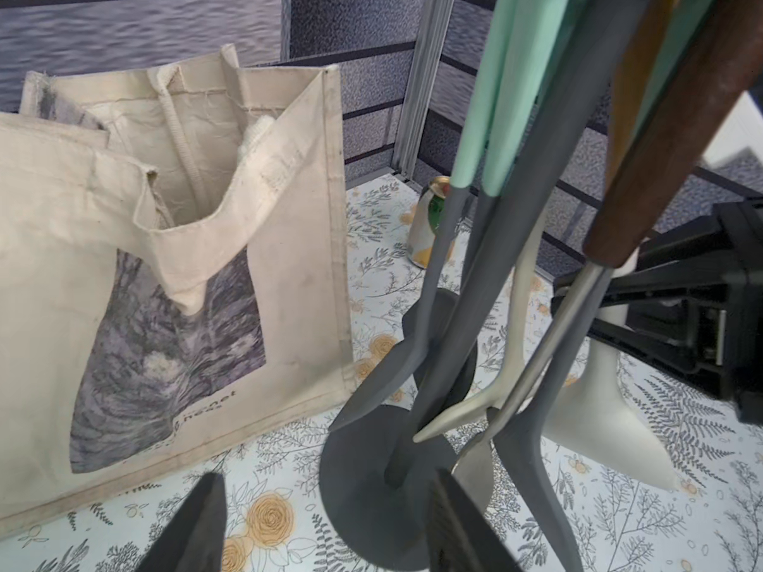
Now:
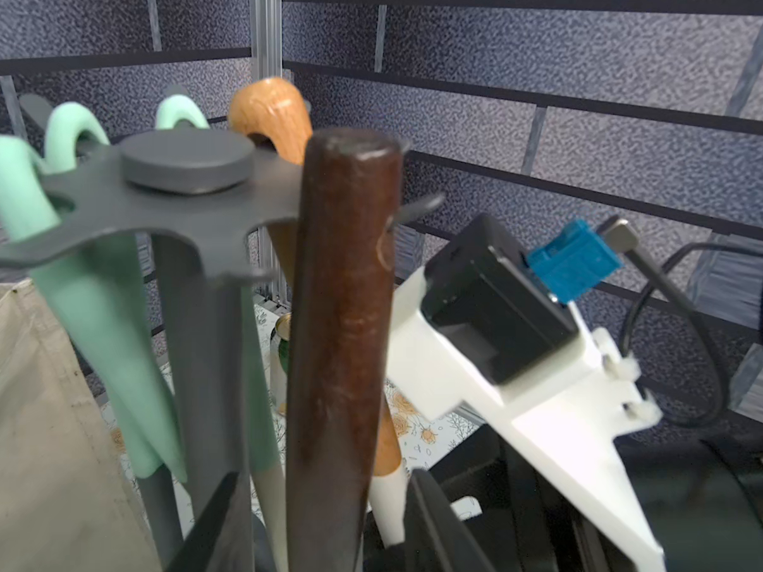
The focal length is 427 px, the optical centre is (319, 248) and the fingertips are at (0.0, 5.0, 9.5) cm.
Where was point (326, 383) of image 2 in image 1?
[717, 76]
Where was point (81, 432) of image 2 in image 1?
[327, 201]
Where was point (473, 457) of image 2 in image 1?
[693, 230]
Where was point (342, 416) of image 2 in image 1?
[716, 104]
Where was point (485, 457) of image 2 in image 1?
[707, 229]
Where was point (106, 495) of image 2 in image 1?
[328, 257]
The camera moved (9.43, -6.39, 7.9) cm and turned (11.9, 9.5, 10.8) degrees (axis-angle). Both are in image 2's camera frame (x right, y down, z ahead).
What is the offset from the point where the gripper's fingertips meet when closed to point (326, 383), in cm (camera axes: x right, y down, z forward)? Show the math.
Match in image 1: (717, 76)
Lens distortion: small, but non-square pixels can throw off triangulation
Estimated depth ≈ 8.3 cm
Right of the camera = (x - centre x) * depth / focal length = (326 - 319) * 8.3 / 427 = 0.1 cm
Down from the camera = (y - centre y) * depth / focal length = (383 - 248) * 8.3 / 427 = 2.6 cm
Offset = (right, down, depth) - fingertips = (0.1, 2.6, 8.3) - (0.0, 5.0, 9.5) = (0.1, -2.4, -1.2) cm
Between the fingers? no
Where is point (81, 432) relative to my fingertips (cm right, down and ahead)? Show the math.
Match in image 1: (327, 201)
Lens distortion: small
Without the rotation = (327, 201) rotated by (-11.9, -9.5, -10.8) degrees = (255, 296)
Disparity in x = 255 - 81 = 174 px
Pixels from centre = 255 - 319 = -64 px
Depth = (focal length * move right - pixels from centre * move ahead) / disparity = (427 * 9.43 - (-64) * 7.9) / 174 = (4026.61 - (-505.6)) / 174 = 4532.21 / 174 = 26.0 cm
Right of the camera ≈ -14.5 cm
Down from the camera ≈ 10.6 cm
Offset = (right, down, depth) - fingertips = (-14.5, 10.6, 26.0) - (0.0, 5.0, 9.5) = (-14.5, 5.6, 16.5) cm
Between the fingers? no
